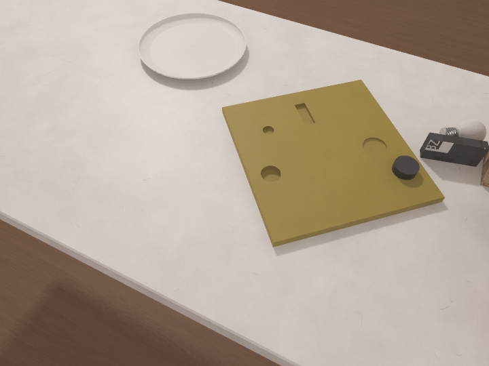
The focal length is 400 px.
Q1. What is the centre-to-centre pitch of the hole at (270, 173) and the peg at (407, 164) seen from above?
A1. ~16.4cm

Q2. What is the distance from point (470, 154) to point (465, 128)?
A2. ~3.7cm

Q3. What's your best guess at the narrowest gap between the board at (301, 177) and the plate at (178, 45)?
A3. ~6.6cm

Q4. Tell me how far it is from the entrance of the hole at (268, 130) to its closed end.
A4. ~0.5cm

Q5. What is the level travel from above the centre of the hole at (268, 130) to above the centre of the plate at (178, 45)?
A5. ~21.9cm

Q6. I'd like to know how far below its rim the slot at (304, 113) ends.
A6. ~0.5cm

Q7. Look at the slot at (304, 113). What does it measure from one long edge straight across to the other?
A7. ~1.5cm

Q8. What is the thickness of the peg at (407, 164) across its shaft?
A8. ~3.0cm

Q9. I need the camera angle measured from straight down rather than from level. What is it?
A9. ~36°

